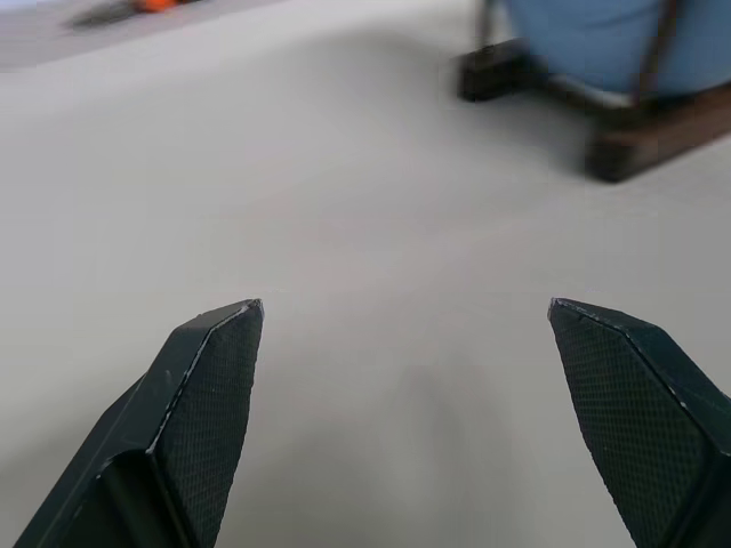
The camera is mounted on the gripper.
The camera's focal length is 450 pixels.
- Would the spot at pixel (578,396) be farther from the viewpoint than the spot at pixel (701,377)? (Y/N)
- Y
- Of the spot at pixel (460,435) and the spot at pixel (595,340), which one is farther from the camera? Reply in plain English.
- Of the spot at pixel (595,340) and the spot at pixel (460,435), the one farther from the camera is the spot at pixel (460,435).
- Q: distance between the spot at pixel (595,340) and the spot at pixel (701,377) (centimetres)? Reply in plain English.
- From the spot at pixel (595,340) to the spot at pixel (701,377) it is 1.9 cm.
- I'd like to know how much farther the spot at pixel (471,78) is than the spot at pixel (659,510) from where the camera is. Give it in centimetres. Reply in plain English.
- The additional distance from the camera to the spot at pixel (471,78), beyond the spot at pixel (659,510), is 17.2 cm.
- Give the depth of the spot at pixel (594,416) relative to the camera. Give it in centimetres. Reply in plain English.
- The spot at pixel (594,416) sits 8.4 cm from the camera.
